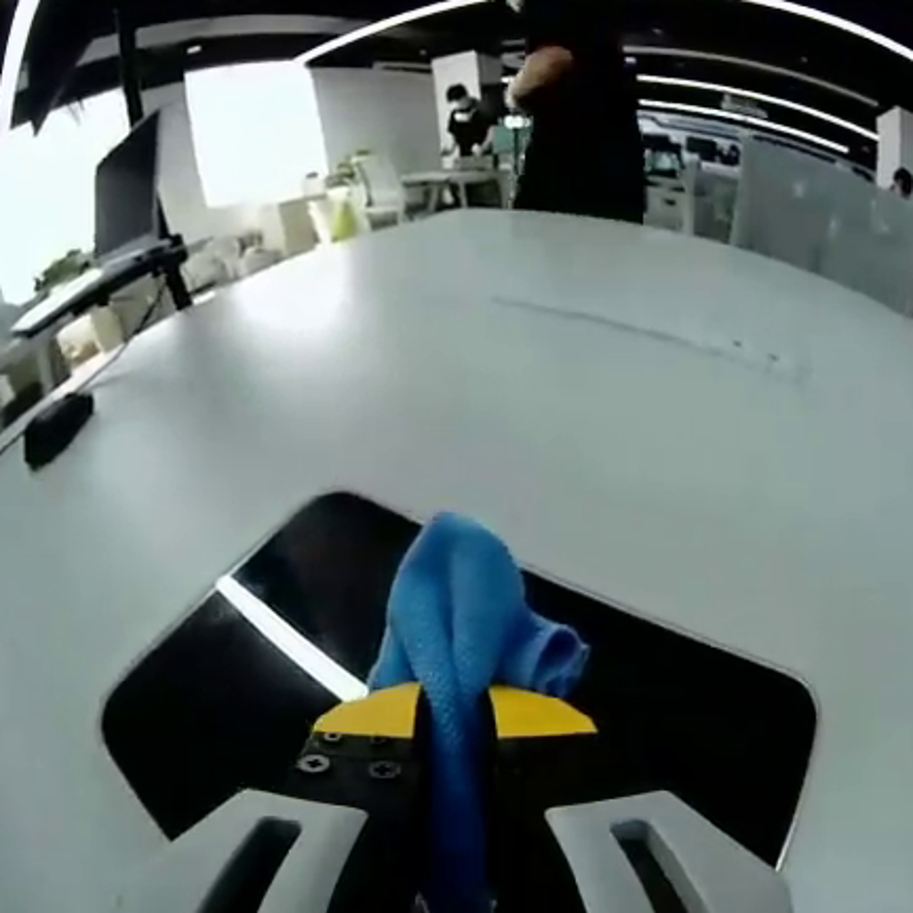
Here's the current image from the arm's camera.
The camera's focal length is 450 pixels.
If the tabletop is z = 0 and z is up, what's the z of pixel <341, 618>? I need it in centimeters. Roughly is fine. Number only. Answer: 0
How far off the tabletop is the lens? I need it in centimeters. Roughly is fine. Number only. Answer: 14
